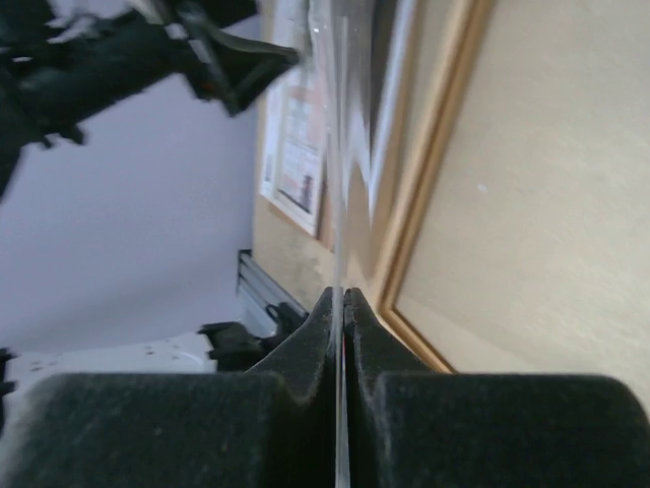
Relative to the camera, pixel (68, 134) sits at a depth of 0.37 m.
Pixel (371, 343) lies at a distance from pixel (587, 202) of about 0.24 m.
Pixel (108, 124) is at a depth of 0.67 m.
From the camera's viewpoint, the farther of pixel (149, 212) and pixel (371, 343) is pixel (149, 212).
Pixel (594, 81) sits 0.26 m from the camera.
